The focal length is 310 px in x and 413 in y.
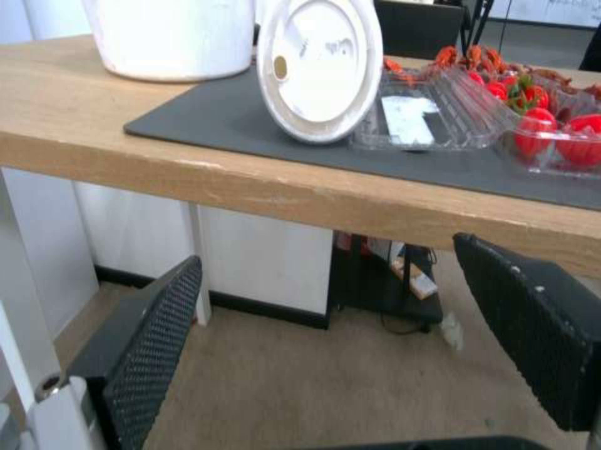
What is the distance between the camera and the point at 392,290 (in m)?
1.18

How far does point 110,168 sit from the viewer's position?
0.22 meters

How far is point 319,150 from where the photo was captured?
22.9 cm

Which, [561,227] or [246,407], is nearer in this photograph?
[561,227]

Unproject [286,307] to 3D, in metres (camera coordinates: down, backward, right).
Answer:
(0.208, -1.095, -0.047)

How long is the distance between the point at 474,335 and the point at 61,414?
4.353ft

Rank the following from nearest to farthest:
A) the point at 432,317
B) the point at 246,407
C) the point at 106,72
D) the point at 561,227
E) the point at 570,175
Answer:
1. the point at 561,227
2. the point at 570,175
3. the point at 106,72
4. the point at 246,407
5. the point at 432,317

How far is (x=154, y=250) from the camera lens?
1079 mm

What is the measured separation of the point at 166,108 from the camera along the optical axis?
286 mm

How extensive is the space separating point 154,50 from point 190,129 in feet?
0.46

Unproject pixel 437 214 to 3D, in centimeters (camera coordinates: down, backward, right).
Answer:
(-0.7, -18.2, 8.2)

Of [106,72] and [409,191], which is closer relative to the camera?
[409,191]

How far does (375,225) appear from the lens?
0.633 ft

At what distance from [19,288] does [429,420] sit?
3.246 ft

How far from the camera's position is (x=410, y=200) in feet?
0.61

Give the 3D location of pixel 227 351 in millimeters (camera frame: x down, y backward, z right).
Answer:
(300, -1002, -236)

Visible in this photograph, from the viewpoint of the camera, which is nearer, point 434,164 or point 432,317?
point 434,164

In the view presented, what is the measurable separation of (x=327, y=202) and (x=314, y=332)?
0.94 meters

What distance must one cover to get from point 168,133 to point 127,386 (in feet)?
0.63

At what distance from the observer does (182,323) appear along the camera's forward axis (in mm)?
108

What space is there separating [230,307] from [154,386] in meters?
1.07

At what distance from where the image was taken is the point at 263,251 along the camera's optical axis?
3.367 feet

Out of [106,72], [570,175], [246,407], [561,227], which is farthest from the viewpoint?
[246,407]
